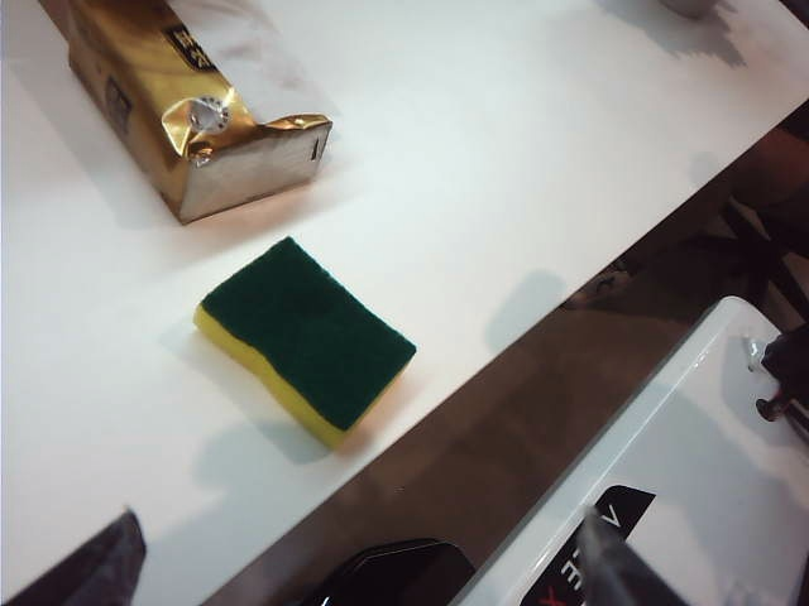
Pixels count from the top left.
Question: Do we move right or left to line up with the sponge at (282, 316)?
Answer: Left

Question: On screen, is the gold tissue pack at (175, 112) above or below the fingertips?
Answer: Above

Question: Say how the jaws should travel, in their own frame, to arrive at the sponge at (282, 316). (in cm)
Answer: Left: 6.5 centimeters, down: 7.6 centimeters, forward: 20.3 centimeters

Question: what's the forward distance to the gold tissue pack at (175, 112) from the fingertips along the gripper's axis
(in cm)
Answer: 25.9 centimeters

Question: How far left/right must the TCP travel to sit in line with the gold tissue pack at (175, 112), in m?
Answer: Left: 0.124 meters

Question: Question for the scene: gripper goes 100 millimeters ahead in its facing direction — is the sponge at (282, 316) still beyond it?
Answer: Yes

